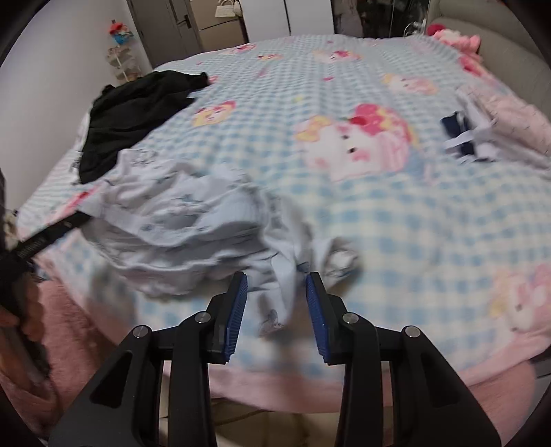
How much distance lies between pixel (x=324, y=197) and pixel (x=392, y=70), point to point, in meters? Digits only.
0.568

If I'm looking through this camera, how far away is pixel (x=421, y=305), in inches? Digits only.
5.4

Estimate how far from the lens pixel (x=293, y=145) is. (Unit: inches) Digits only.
11.5

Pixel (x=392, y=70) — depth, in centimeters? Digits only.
43.1

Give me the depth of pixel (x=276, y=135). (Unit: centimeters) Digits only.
31.2

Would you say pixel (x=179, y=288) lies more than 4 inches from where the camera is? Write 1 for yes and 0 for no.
1

